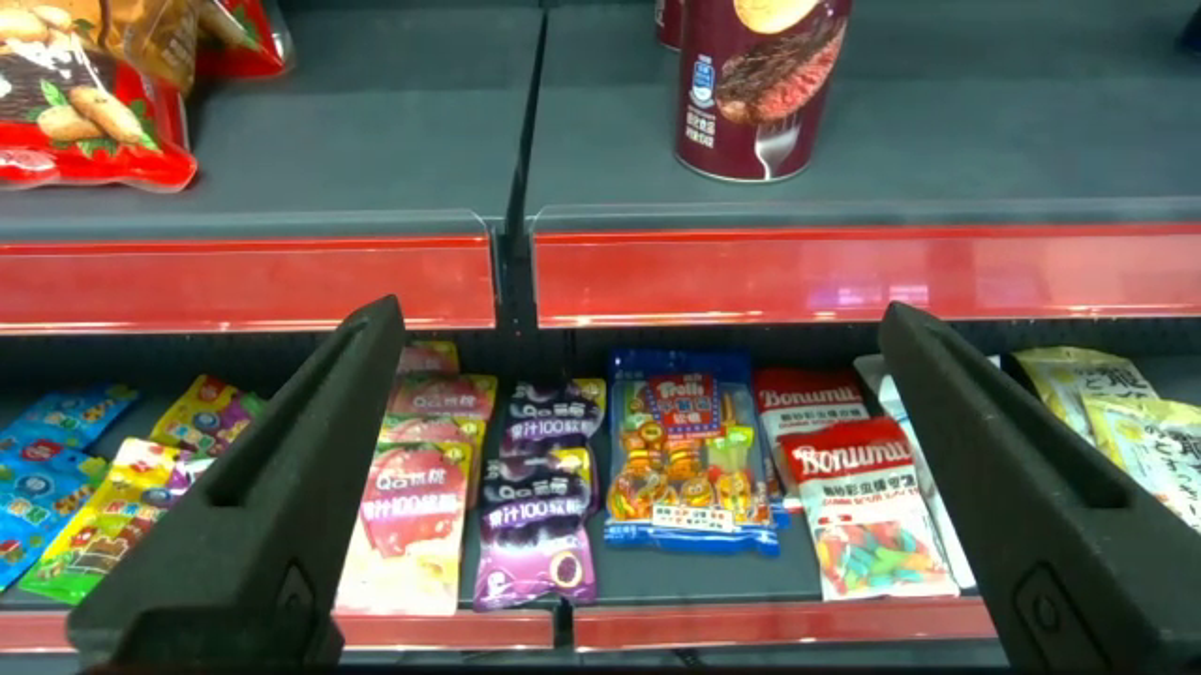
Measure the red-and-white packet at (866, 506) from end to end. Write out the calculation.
True span ≈ 16.9 cm
Edges: (844, 423), (891, 595)
Apparent span = sqrt((891 - 844)^2 + (595 - 423)^2) = 178 px
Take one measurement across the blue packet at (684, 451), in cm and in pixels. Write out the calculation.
True span ≈ 15.6 cm
Edges: (615, 449), (765, 454)
Apparent span = sqrt((765 - 615)^2 + (454 - 449)^2) = 150 px
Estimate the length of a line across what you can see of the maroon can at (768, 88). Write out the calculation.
True span ≈ 6.0 cm
Edges: (681, 84), (824, 92)
Apparent span = sqrt((824 - 681)^2 + (92 - 84)^2) = 143 px
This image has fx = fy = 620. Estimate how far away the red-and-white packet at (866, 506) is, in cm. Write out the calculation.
Depth = focal length * true span / apparent span = 620 * 16.9 / 178 = 58.9 cm
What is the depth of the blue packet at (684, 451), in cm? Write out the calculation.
Depth = focal length * true span / apparent span = 620 * 15.6 / 150 = 64.5 cm
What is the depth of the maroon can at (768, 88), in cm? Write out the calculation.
Depth = focal length * true span / apparent span = 620 * 6.0 / 143 = 26.0 cm
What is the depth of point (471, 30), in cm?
44.6
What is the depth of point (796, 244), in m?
0.251
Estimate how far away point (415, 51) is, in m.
0.417
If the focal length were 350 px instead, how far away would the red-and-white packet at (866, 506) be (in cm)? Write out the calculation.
Depth = focal length * true span / apparent span = 350 * 16.9 / 178 = 33.2 cm
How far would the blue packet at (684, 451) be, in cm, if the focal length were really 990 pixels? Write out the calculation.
Depth = focal length * true span / apparent span = 990 * 15.6 / 150 = 103.0 cm
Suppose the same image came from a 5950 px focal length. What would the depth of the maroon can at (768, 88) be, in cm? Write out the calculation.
Depth = focal length * true span / apparent span = 5950 * 6.0 / 143 = 249.7 cm
